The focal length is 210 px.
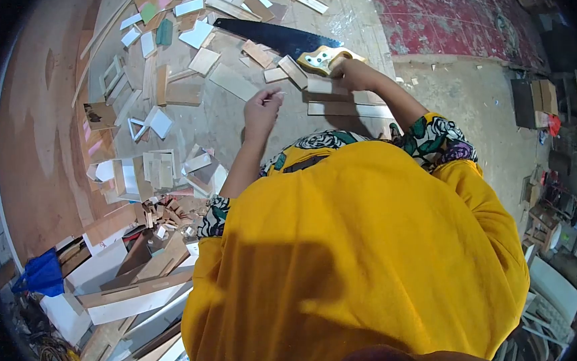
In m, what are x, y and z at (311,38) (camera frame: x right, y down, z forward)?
(0.056, -0.365, 0.436)

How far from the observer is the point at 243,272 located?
0.19 meters

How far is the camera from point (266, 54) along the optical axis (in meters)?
0.45

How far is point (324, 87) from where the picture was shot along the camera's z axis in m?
0.43

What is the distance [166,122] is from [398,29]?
4.222ft

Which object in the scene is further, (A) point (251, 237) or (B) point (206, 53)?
(B) point (206, 53)

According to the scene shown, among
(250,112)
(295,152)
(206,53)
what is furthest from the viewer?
(206,53)

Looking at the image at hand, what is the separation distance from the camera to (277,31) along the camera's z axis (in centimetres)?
43.9

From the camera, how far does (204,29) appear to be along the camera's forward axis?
1.427 ft

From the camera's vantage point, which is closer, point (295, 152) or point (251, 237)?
point (251, 237)

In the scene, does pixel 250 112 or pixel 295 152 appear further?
pixel 250 112

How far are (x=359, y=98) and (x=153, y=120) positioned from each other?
0.59 m

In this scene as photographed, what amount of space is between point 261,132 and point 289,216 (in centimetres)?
22.6

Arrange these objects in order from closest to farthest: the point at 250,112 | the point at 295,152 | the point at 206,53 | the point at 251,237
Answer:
1. the point at 251,237
2. the point at 295,152
3. the point at 250,112
4. the point at 206,53

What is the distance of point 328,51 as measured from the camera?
0.43 m

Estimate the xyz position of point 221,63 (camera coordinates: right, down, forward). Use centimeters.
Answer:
(-18.4, -31.8, 47.5)

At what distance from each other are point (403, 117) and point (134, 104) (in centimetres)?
75.5

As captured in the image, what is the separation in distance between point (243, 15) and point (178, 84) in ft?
0.88

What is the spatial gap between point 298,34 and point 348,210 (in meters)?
0.48

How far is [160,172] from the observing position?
1.717 ft

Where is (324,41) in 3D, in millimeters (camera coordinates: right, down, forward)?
(88, -356, 434)

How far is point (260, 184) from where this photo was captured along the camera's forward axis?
0.883 ft

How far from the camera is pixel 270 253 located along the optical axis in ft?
0.63
